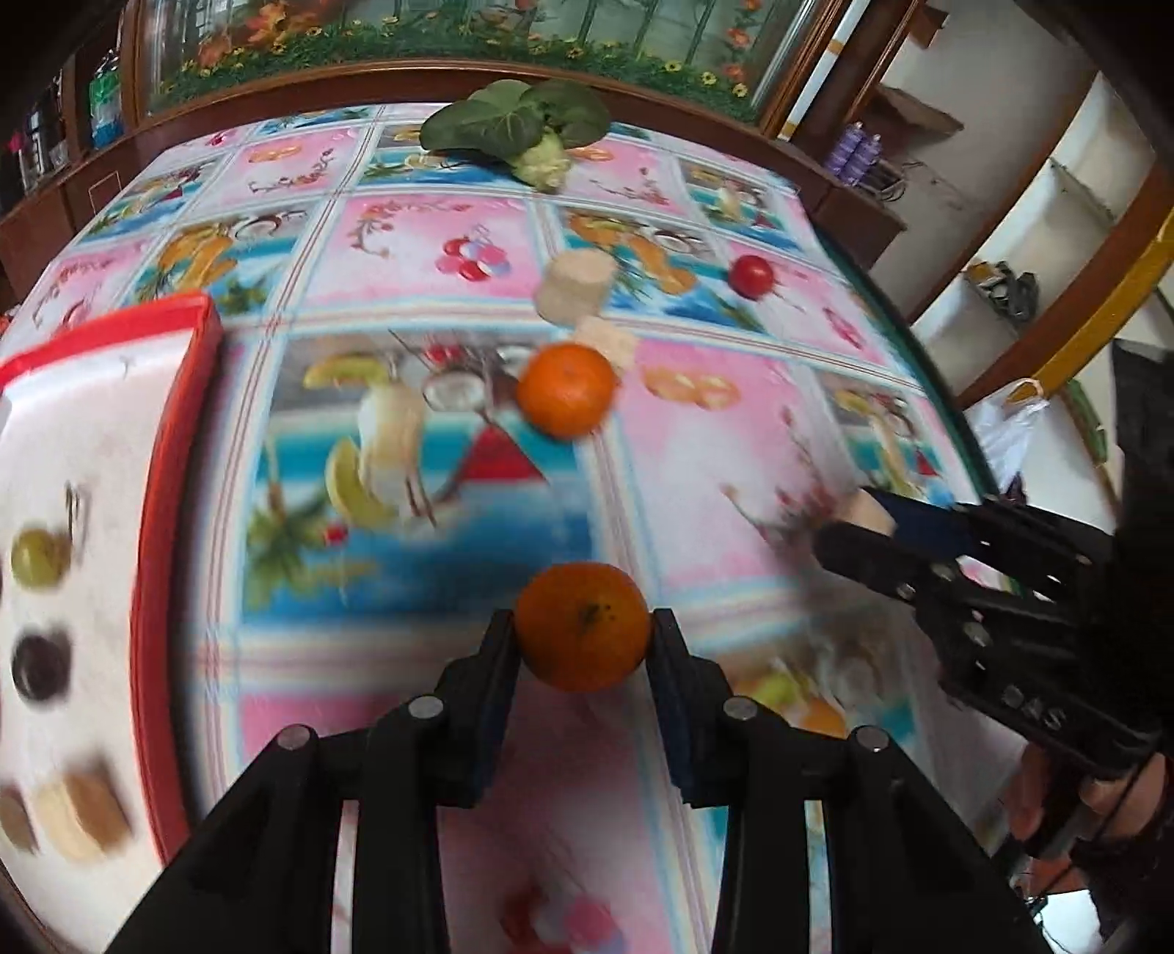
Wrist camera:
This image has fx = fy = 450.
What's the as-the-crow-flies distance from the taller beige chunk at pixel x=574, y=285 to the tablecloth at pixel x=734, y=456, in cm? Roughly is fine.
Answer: 10 centimeters
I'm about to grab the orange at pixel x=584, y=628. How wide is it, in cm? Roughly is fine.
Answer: 3 centimeters
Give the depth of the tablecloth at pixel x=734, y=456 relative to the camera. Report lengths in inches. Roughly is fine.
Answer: 8 inches
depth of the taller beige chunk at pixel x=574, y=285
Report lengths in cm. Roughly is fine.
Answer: 18 centimeters
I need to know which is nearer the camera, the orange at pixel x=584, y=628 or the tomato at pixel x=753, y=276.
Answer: The orange
